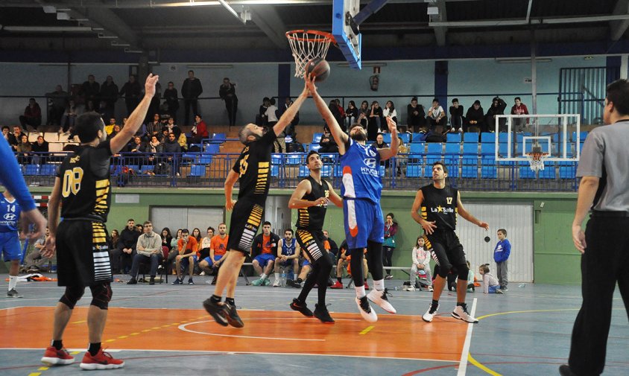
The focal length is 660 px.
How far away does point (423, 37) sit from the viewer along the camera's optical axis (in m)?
28.8

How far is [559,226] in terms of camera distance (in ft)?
70.6

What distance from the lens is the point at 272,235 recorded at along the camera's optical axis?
19047mm

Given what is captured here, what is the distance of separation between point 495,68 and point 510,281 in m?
10.8

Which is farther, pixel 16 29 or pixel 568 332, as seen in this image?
pixel 16 29

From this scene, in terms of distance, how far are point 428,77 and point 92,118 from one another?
81.1 ft

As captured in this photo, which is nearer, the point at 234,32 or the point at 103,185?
the point at 103,185

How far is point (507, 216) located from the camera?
72.2 feet

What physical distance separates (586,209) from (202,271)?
62.0 feet

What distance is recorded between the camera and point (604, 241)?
4.51 m

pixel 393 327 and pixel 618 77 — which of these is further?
pixel 618 77

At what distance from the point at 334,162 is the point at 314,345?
635 inches

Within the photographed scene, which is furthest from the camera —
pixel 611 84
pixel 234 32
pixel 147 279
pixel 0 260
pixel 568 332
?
pixel 234 32

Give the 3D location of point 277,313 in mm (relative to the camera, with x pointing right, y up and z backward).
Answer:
(-555, -1894, -9875)

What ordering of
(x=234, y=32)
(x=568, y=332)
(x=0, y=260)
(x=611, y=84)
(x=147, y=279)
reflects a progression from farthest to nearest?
(x=234, y=32), (x=0, y=260), (x=147, y=279), (x=568, y=332), (x=611, y=84)

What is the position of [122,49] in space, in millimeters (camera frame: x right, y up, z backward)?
(-8976, 6484, -30719)

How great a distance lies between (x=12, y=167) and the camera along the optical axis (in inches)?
120

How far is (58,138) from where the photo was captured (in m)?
26.6

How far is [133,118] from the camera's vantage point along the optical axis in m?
5.50

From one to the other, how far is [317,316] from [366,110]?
58.2ft

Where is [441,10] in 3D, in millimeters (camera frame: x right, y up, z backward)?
(4480, 6280, -23156)

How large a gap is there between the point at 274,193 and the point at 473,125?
8318mm

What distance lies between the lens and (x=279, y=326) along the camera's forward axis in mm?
8211
